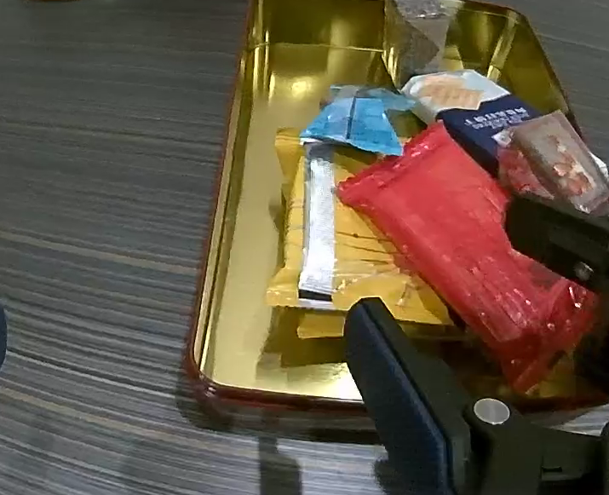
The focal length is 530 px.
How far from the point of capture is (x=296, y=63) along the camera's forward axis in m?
0.324

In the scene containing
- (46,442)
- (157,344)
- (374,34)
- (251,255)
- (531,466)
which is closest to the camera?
(531,466)

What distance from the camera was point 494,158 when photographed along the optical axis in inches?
8.80

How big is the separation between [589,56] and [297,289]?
0.333m

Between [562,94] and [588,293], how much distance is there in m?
0.121

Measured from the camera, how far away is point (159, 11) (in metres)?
0.351

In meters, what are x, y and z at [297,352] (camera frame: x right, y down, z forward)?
(-0.002, 0.046, 0.231)

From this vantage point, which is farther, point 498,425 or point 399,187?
point 399,187

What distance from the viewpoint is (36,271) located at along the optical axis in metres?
0.237

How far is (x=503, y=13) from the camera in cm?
29.9

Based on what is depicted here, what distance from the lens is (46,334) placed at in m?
0.221

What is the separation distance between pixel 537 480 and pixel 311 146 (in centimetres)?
18.7

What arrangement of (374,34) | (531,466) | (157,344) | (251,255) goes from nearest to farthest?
(531,466) → (157,344) → (251,255) → (374,34)

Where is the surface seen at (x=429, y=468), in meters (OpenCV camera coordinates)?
(0.023, 0.037, 0.082)

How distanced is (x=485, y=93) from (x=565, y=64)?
0.441ft

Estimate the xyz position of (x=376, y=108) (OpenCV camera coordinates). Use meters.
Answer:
(0.033, -0.059, 0.225)

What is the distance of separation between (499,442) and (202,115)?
262 millimetres

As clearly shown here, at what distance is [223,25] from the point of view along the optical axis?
346mm

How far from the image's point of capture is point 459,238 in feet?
0.661

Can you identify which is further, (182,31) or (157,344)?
(182,31)

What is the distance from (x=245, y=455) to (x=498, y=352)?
10.6 cm

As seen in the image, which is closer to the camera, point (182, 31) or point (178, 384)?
point (178, 384)

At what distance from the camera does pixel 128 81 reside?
31.0 cm
